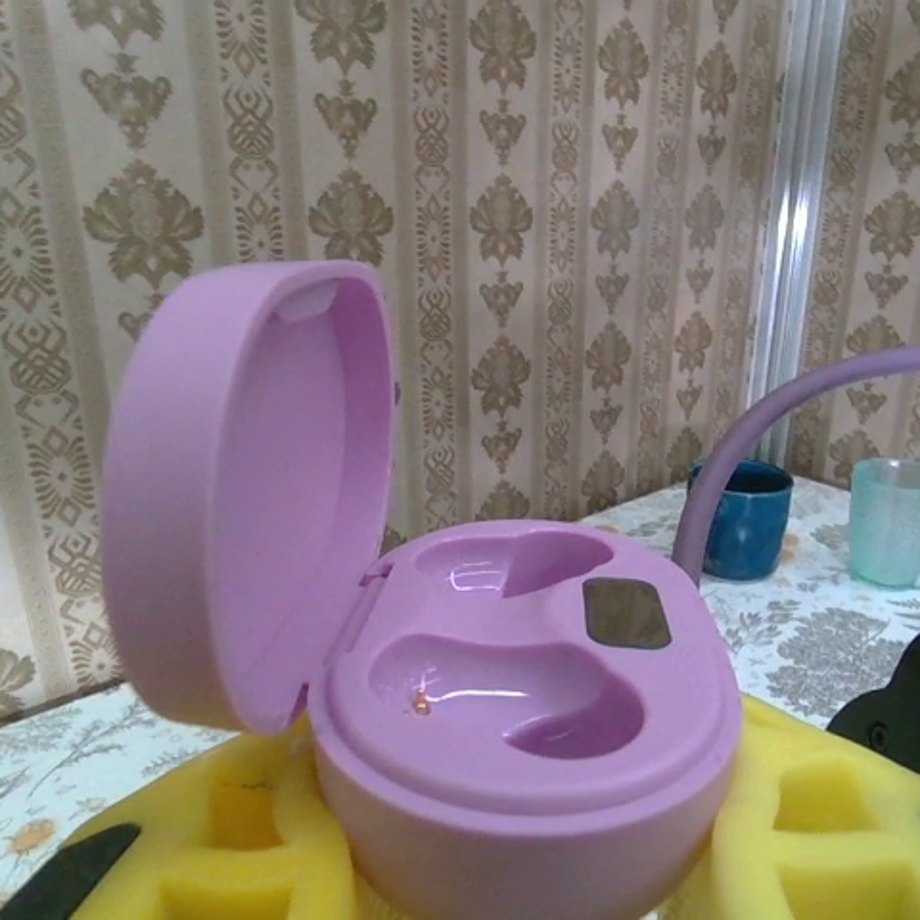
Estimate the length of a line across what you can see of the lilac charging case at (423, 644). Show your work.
True size ≈ 5.8 cm
Edges: (132, 362), (672, 886)
Size in the image = √((672 - 132)² + (886 - 362)²) = 752 px
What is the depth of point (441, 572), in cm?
9.4
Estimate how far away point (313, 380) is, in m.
0.085
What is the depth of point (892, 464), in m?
0.658
